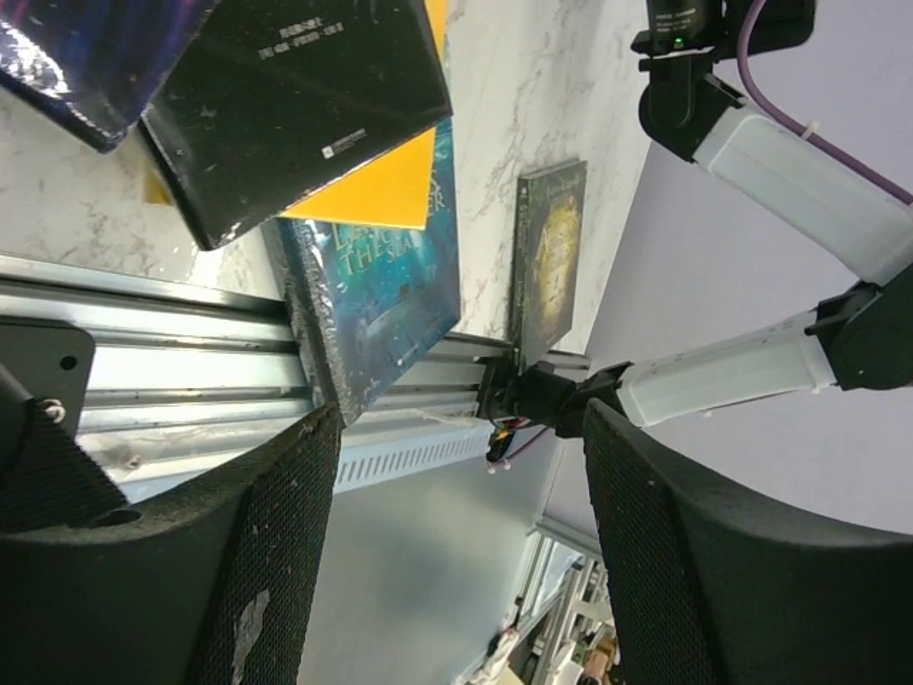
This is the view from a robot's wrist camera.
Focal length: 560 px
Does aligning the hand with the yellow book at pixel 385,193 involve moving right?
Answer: nope
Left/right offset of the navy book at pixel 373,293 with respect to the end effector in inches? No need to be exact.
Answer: 2 inches left
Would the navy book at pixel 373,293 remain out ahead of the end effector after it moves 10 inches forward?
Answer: nope
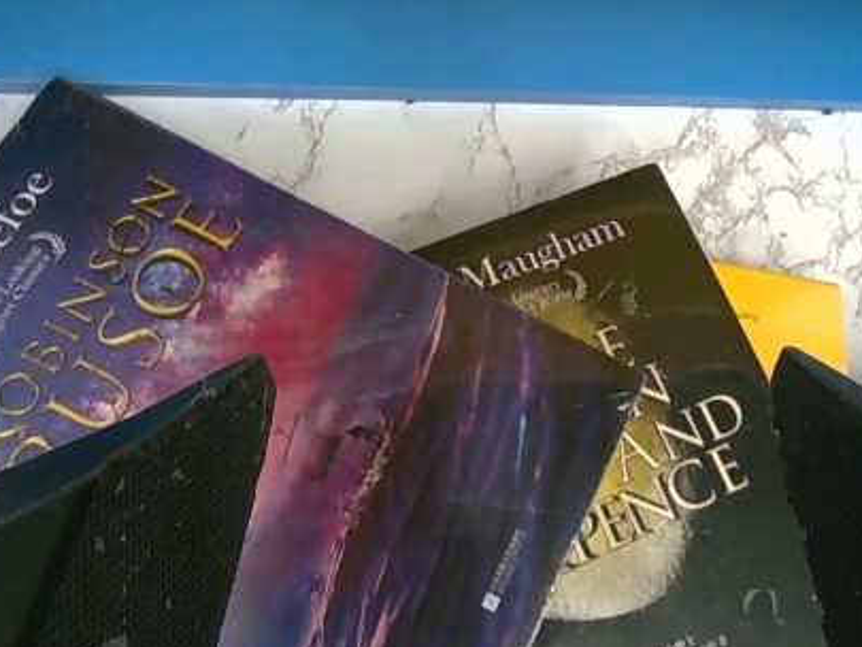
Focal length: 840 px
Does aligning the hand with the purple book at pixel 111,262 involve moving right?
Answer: nope
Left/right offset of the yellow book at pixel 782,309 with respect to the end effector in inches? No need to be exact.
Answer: 4 inches right
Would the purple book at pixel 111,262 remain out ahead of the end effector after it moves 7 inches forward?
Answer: nope
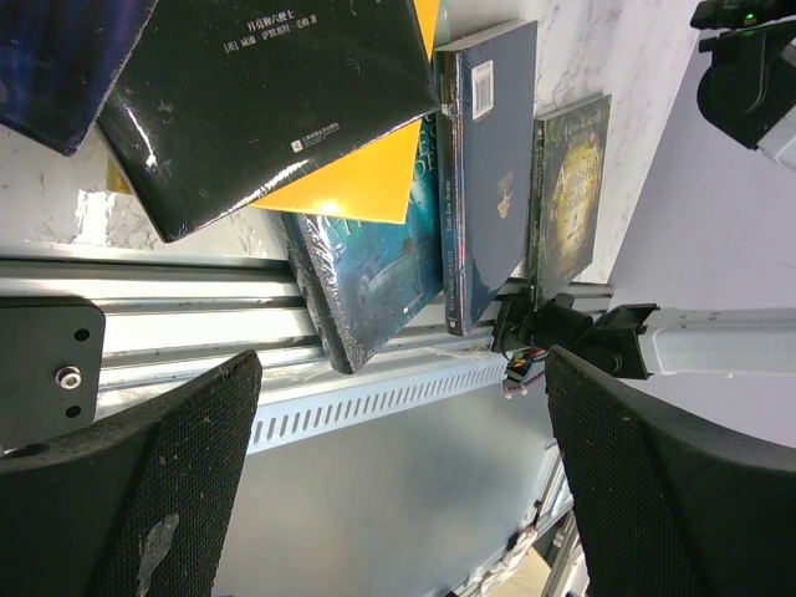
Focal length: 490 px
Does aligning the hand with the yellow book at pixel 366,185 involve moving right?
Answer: nope
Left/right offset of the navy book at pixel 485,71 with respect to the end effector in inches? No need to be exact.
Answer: 2 inches right
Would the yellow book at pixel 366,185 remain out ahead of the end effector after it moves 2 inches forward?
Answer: yep
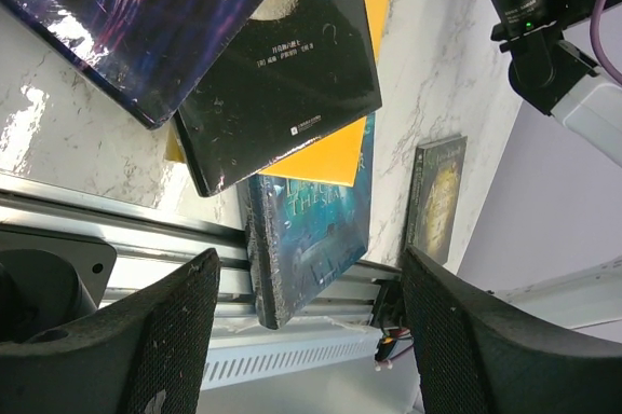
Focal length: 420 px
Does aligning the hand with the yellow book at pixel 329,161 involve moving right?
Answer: yep
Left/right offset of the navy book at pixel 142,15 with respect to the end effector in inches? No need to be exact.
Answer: 3 inches left
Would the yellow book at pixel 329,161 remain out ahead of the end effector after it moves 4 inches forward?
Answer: yep
